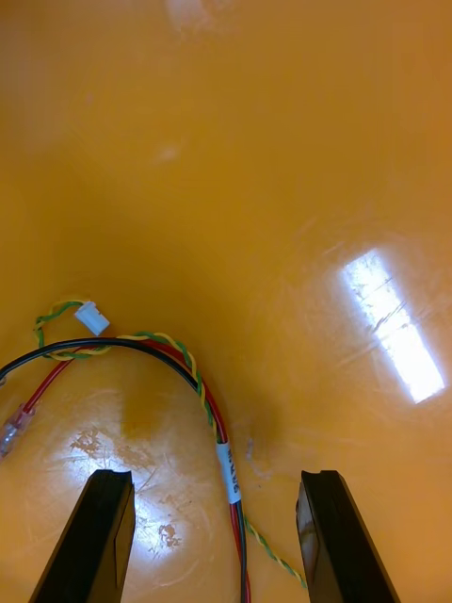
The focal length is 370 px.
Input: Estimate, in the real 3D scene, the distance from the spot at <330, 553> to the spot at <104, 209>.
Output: About 9.2 centimeters apart.
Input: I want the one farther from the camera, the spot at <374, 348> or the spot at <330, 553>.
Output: The spot at <374, 348> sits farther back.
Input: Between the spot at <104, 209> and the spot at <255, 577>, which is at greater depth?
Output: The farther one is the spot at <255, 577>.
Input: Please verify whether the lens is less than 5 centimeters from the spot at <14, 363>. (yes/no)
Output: No
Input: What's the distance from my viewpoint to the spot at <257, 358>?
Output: That's 10.7 centimeters.
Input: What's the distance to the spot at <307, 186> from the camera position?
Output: 9.2 centimeters or so.
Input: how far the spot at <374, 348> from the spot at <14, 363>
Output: Around 10.2 centimeters.
